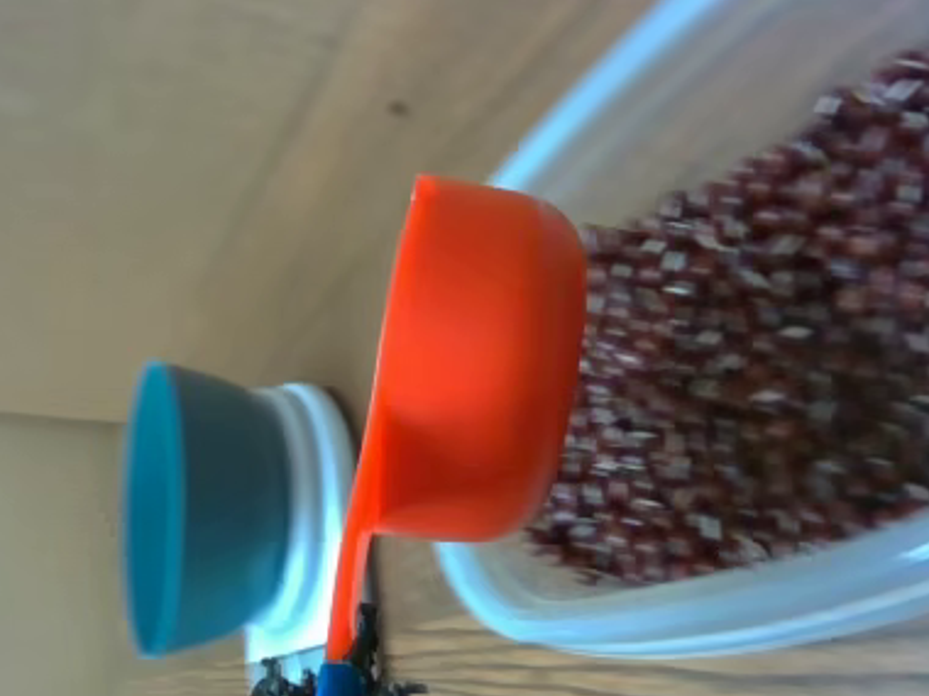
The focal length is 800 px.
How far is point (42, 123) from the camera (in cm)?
57.4
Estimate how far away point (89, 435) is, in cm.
123.8
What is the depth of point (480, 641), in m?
0.33
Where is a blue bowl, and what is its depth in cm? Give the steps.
Location: (206, 492)
Opposite edges: (207, 374), (207, 641)
Size in pixels = 641 - 374 = 267 px
True size: about 13.9 cm
Depth = focal length * true size / size in pixels = 800 * 13.9 / 267 = 41.6 cm
